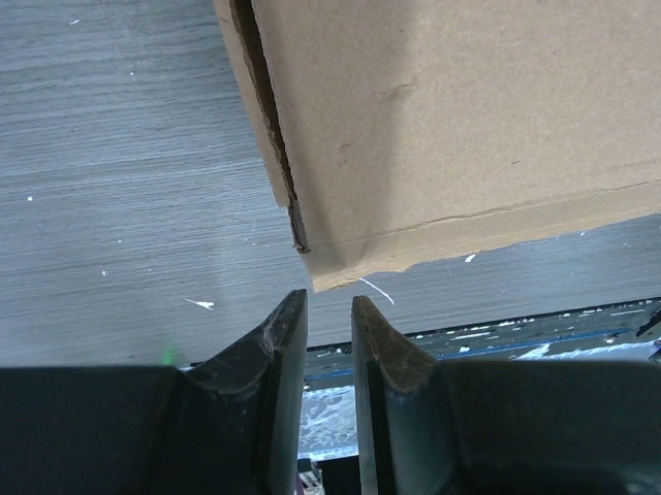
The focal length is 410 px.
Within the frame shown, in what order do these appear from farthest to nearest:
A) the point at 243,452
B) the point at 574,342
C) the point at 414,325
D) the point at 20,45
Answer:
the point at 574,342 → the point at 414,325 → the point at 20,45 → the point at 243,452

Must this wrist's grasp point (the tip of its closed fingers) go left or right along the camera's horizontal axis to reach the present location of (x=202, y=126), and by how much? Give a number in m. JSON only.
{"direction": "left", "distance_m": 0.052}

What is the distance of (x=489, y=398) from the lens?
34 millimetres

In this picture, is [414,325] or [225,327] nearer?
[225,327]

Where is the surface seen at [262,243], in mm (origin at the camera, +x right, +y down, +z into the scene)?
(-41, -3, 241)

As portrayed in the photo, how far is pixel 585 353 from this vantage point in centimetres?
49.0

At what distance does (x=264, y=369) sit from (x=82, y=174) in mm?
155

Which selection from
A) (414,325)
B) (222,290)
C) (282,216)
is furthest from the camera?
(414,325)

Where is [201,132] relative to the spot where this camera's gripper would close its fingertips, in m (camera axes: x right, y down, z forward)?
(-0.053, -0.067, 0.024)

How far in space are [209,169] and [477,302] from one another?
25.4 cm

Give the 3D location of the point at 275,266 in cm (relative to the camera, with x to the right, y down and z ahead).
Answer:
(-3.6, 1.1, 26.2)

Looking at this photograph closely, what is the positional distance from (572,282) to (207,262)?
11.67 inches

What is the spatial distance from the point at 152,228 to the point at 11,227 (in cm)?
6.7

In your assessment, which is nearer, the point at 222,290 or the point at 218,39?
the point at 218,39

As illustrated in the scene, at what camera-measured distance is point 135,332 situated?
0.31 m

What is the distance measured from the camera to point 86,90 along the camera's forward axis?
0.495 feet

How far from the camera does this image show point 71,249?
221 millimetres

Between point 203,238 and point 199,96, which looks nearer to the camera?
point 199,96

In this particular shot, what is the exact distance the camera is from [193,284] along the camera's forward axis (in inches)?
10.44

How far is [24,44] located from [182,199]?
0.282ft

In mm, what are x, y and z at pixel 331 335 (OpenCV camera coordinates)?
(0, 76, 359)

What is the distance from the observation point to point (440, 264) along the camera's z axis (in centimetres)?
28.9

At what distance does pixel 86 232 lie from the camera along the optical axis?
21.2cm

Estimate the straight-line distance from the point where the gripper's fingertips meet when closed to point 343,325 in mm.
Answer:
202

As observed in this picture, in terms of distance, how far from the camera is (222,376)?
7.2cm

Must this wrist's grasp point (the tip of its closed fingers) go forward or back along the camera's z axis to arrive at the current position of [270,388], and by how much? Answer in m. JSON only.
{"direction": "back", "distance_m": 0.070}

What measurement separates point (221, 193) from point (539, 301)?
0.30 metres
